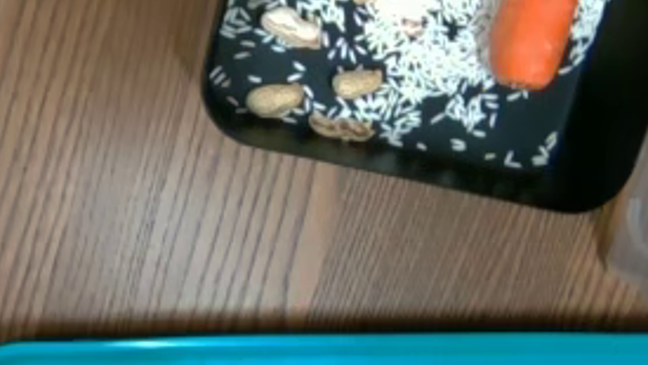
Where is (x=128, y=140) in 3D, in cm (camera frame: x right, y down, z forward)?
(-8.5, -1.9, 32.7)

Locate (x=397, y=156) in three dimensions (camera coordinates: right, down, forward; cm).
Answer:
(3.1, -1.1, 35.9)

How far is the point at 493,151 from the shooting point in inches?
14.72

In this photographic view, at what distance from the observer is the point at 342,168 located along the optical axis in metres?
0.358

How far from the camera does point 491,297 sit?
392 mm

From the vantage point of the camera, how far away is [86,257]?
33.0 centimetres

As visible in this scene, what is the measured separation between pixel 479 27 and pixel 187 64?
130 mm

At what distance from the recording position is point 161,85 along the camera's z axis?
327mm

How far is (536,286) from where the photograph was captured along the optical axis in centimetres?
39.7

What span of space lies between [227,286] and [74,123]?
0.335ft

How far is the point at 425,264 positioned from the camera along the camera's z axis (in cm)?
37.8

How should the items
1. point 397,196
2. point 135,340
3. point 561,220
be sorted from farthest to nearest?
point 561,220
point 397,196
point 135,340

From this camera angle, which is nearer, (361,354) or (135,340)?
(135,340)

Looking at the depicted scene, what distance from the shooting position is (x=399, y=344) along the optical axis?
1.225ft

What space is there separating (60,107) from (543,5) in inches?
8.02

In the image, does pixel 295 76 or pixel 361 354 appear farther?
pixel 361 354

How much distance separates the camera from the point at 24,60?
12.13 inches

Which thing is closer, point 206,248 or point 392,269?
point 206,248

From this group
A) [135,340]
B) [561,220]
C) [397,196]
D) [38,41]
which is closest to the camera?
[38,41]

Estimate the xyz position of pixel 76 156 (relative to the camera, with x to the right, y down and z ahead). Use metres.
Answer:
(-0.107, -0.012, 0.322)

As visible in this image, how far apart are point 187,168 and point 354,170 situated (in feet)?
0.252

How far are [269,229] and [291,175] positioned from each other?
2.7 centimetres

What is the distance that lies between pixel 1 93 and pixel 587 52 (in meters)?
0.263
